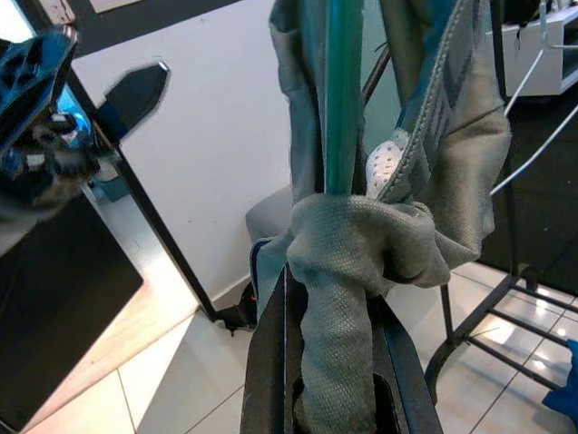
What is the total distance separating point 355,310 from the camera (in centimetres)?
6.5

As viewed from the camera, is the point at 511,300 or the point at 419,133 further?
the point at 511,300

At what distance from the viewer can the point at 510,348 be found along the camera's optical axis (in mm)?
934

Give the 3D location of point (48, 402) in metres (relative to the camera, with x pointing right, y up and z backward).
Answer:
(-0.902, -0.696, -1.379)

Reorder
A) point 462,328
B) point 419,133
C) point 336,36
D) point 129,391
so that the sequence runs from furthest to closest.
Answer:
1. point 129,391
2. point 462,328
3. point 419,133
4. point 336,36

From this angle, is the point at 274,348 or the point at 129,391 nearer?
the point at 274,348

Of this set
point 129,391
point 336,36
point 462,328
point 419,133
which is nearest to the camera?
point 336,36

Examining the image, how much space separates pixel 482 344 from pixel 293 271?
39.35 inches

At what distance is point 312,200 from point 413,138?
0.103 ft

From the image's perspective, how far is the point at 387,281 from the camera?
0.253ft

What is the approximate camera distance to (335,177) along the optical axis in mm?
72

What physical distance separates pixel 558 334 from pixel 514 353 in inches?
4.68

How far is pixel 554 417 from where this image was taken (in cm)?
82.7

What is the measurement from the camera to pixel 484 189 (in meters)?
0.127

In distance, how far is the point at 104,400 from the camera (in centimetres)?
129.3

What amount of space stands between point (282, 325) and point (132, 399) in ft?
4.668

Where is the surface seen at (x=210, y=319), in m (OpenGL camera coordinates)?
(-0.306, -0.394, -1.420)

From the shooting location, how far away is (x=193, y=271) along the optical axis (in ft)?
4.068

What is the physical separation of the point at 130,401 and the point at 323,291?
1.436 m

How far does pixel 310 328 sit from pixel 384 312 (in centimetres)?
1.9

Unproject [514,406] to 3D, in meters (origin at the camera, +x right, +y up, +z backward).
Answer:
(0.527, -0.443, -0.861)

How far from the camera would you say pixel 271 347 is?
70mm

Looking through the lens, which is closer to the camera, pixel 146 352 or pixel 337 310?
pixel 337 310
